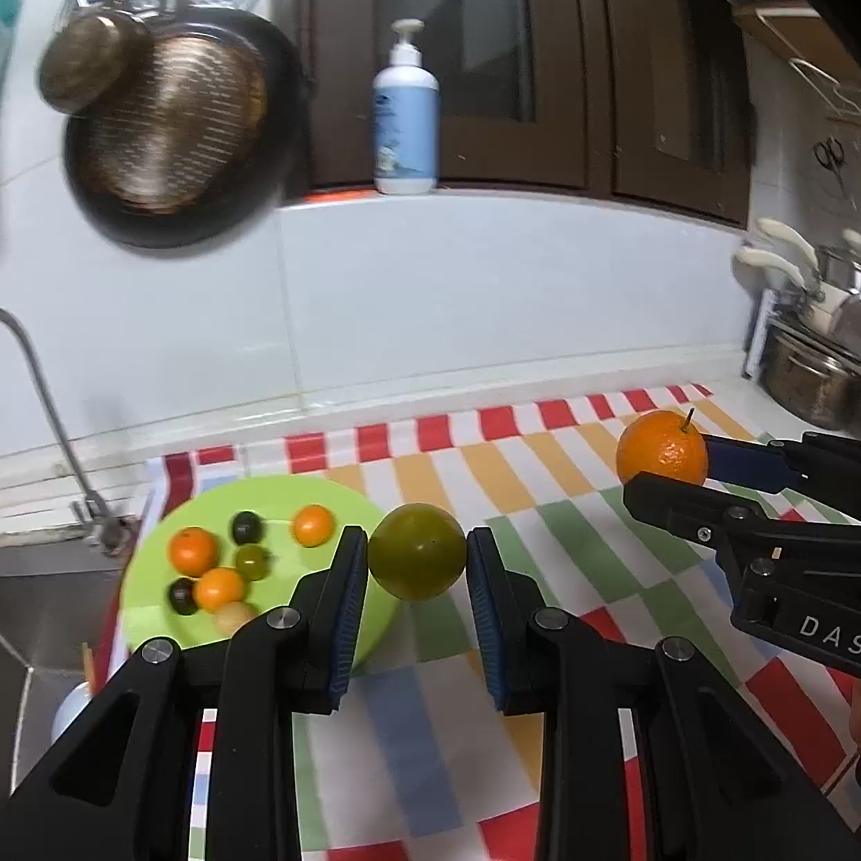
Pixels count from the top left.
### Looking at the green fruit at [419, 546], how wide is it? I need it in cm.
Close to 2.8 cm.

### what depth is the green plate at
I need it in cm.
35.8 cm, roughly.

